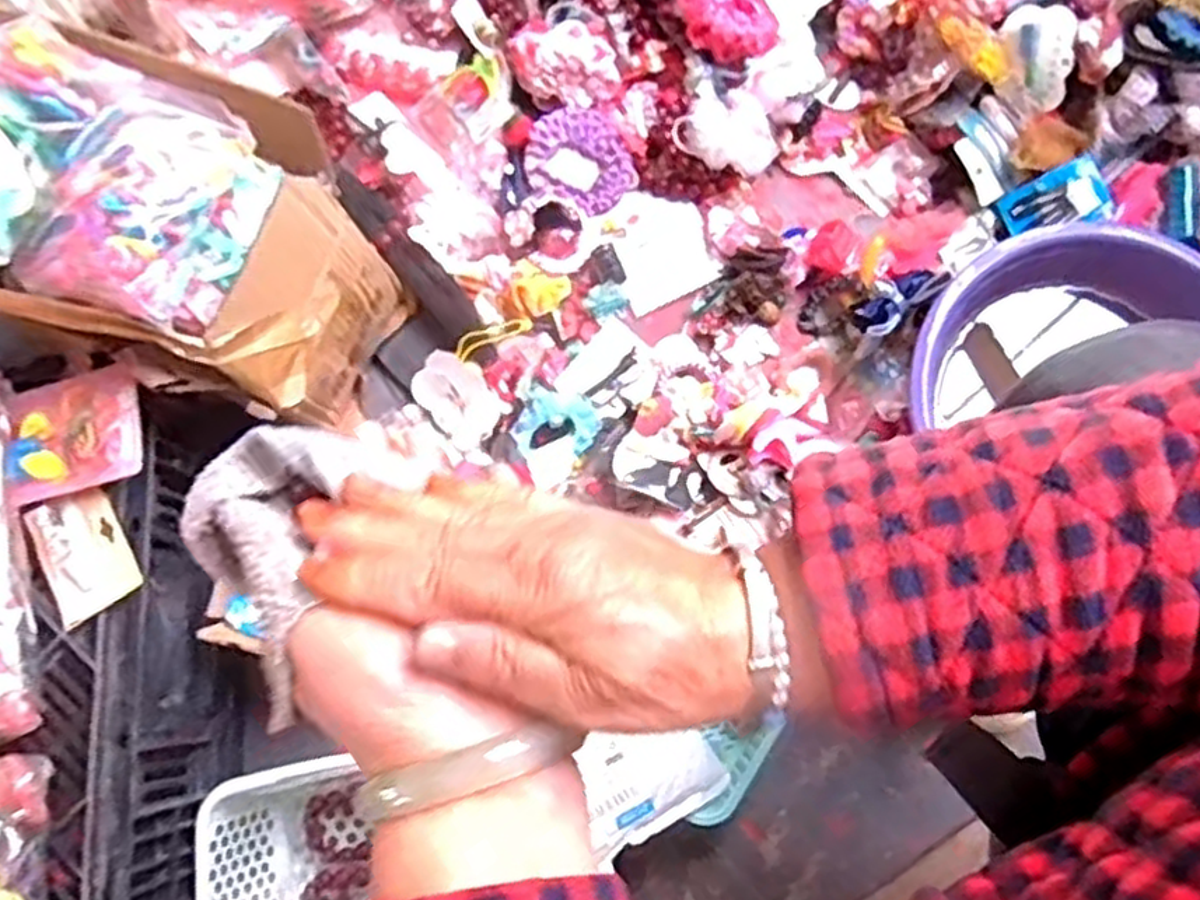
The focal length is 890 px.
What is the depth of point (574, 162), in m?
0.825
